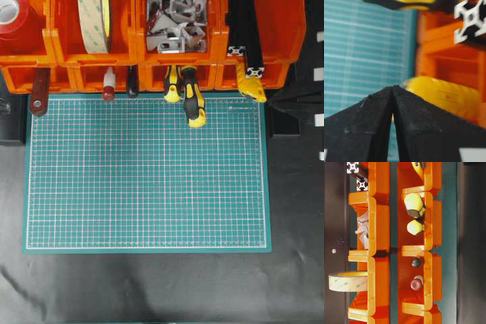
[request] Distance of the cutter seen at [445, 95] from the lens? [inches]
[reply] 9.3
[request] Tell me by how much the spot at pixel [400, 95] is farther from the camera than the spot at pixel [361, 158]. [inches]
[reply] 2.2
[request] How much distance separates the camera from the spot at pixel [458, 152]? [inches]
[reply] 3.2
